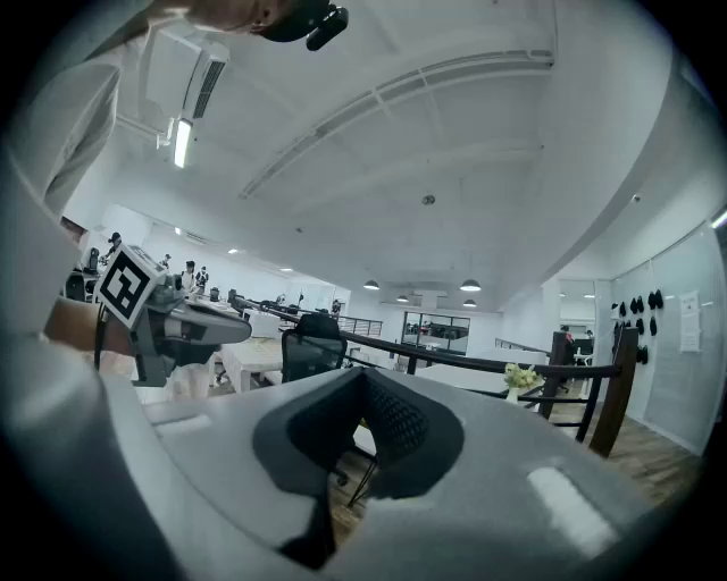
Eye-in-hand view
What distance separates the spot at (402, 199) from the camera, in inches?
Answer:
Estimated at 121 in.
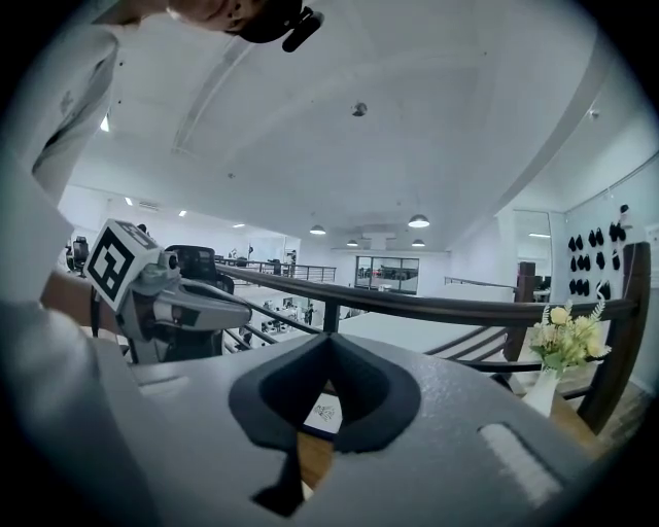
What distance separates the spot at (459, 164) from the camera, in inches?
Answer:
Estimated at 91 in.
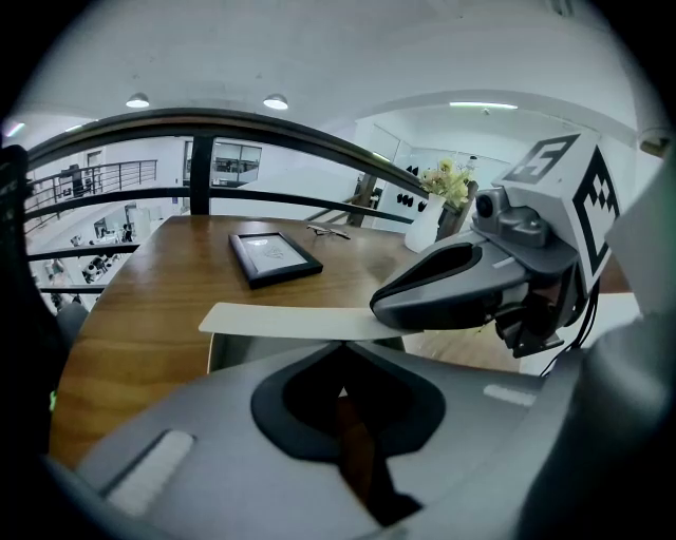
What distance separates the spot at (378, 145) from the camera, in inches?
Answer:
Estimated at 120 in.
